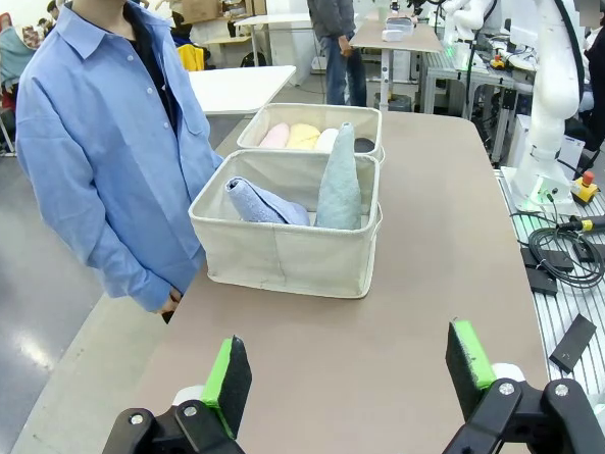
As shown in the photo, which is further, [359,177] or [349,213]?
[359,177]

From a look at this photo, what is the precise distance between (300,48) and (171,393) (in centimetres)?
415.2

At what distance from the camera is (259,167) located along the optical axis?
2.346 ft

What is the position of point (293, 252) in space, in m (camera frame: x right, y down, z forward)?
(-0.013, 0.037, 0.539)

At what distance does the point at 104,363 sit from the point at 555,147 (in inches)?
76.69

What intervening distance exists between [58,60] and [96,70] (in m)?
0.076

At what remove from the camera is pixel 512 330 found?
50.4 cm

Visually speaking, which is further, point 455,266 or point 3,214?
point 3,214

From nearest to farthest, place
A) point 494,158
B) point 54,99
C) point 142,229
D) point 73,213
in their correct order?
point 54,99, point 73,213, point 142,229, point 494,158

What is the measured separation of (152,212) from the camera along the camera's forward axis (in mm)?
722

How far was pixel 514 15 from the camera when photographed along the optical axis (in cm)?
197.6

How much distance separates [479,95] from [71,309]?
3395 mm

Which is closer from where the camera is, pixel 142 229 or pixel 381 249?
pixel 381 249

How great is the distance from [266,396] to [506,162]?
2.636 meters

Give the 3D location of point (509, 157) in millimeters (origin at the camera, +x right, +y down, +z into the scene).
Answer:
(1491, -507, 2353)

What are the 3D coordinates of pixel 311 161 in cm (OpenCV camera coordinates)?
(1.7, -12.2, 68.2)

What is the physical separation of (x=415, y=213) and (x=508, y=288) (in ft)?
0.811

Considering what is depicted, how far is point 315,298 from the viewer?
1.928 feet

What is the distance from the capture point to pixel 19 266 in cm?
202.3

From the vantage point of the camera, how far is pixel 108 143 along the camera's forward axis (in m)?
0.615

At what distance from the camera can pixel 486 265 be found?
613 millimetres

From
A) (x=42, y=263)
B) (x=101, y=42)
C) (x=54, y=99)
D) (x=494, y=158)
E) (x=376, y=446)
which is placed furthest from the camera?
(x=494, y=158)

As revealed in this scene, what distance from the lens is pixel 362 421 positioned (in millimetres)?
425
